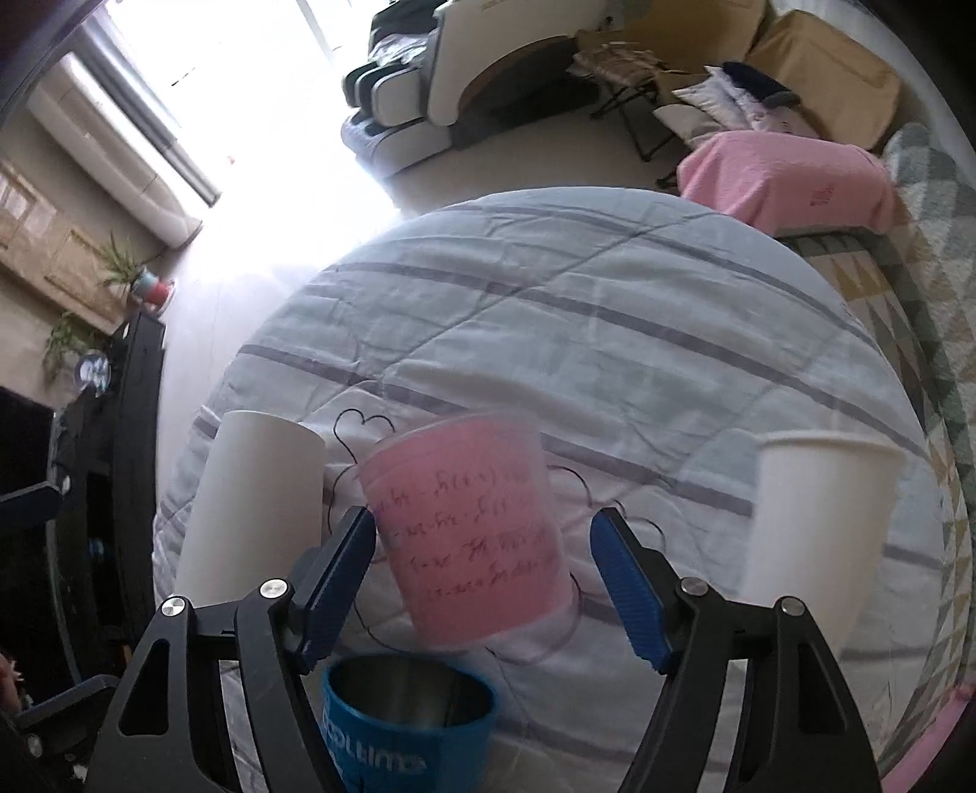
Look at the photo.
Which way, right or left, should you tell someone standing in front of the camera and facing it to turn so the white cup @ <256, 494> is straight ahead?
Right.
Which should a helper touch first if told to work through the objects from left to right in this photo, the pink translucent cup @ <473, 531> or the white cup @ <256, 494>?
The white cup.
